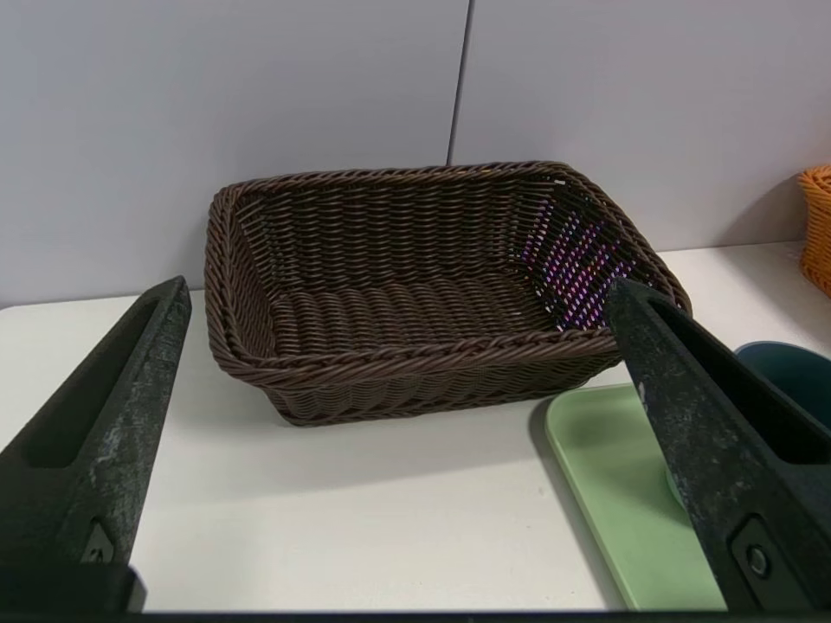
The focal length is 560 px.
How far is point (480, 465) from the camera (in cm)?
36.5
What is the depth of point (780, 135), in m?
0.475
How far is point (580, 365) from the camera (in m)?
0.352
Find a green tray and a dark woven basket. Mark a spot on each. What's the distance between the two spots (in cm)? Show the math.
Green tray: at (597, 425), depth ≈ 38.5 cm
Dark woven basket: at (409, 282), depth ≈ 48.3 cm
Gap across the image ≈ 15.8 cm
Depth gap = 48.3 - 38.5 = 9.8 cm
Distance = √(gap across the image² + depth gap²) = √(15.8² + 9.8²) = 18.6 cm
